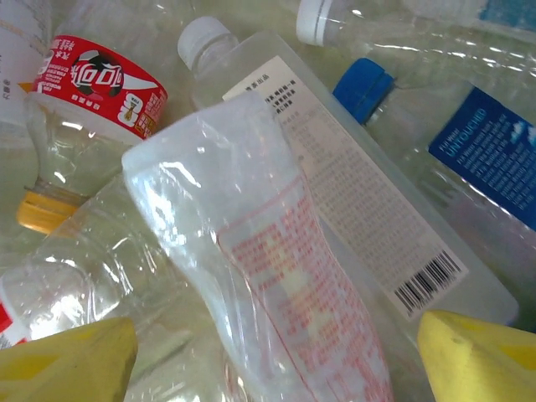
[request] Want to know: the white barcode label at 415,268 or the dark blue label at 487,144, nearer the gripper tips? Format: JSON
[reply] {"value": "white barcode label"}
